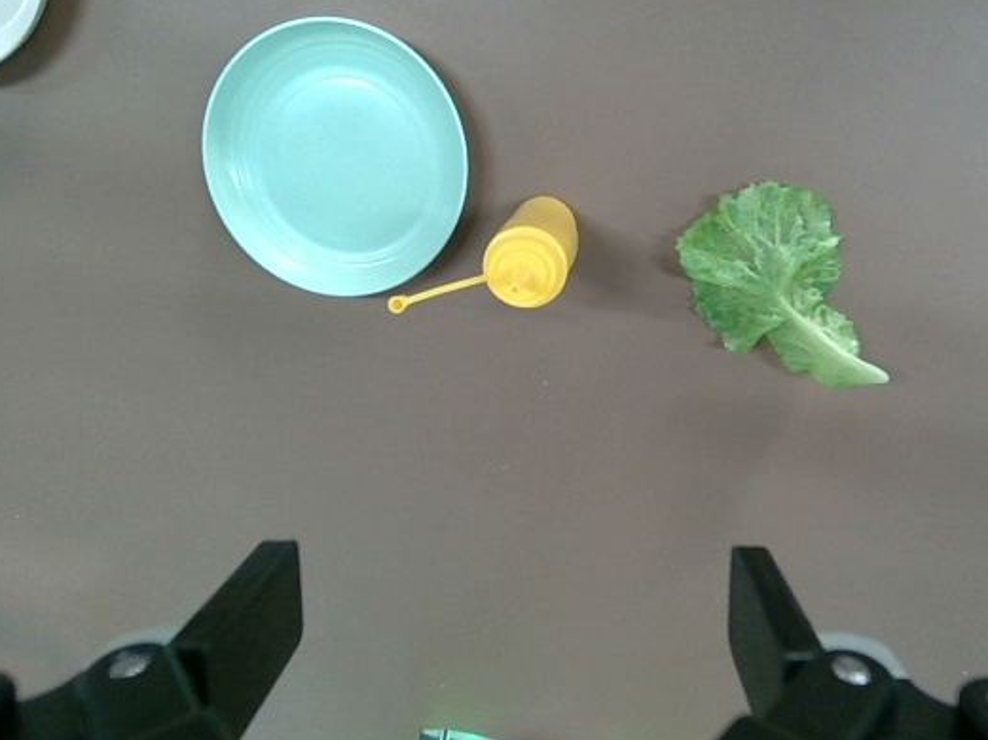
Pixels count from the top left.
**As the camera sees it, on which side, left or right, is the green lettuce leaf located at x=761, y=262 free to be touched without a sideways swipe also catching the yellow squeeze bottle located at x=533, y=249?**
right

**Numbering them 1 and 2 from the left in this photo, which gets number 1, the yellow squeeze bottle located at x=533, y=249 or the green lettuce leaf located at x=761, y=262?**
the yellow squeeze bottle

